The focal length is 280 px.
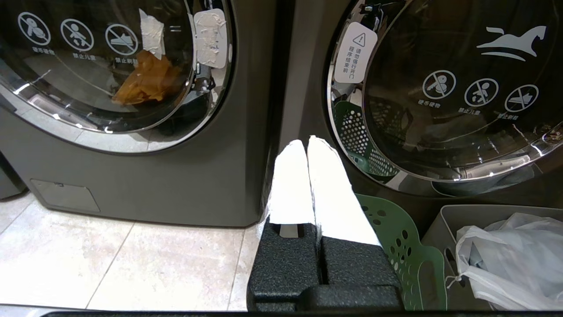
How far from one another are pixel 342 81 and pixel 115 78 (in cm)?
43.9

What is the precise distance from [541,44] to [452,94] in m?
0.137

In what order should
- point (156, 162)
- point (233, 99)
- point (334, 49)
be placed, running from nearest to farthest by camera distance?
point (334, 49), point (233, 99), point (156, 162)

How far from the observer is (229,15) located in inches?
18.68

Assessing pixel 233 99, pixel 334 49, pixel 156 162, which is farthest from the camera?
pixel 156 162

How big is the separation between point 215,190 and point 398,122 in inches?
19.01

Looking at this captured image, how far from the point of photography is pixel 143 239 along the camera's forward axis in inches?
32.67

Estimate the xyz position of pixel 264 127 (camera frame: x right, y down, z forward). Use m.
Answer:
(-0.045, -0.067, 0.652)

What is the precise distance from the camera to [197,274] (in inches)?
30.37

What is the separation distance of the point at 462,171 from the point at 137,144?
0.718 meters

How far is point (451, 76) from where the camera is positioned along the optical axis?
0.487m

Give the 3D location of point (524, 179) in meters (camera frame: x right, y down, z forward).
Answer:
(0.518, 0.048, 0.611)

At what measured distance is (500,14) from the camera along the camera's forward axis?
1.382 feet

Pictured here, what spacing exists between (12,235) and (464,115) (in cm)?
117.2

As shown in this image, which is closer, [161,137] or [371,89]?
[371,89]

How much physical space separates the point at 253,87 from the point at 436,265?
1.519 ft

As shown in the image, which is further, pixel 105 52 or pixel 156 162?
pixel 156 162

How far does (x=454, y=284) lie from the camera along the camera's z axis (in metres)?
0.560

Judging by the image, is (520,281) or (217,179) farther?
(217,179)

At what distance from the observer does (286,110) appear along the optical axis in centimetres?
59.2

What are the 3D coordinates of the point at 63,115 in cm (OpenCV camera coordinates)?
(-48.0, -9.1, 61.4)

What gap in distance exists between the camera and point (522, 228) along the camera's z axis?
0.651m

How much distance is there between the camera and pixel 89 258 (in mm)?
771
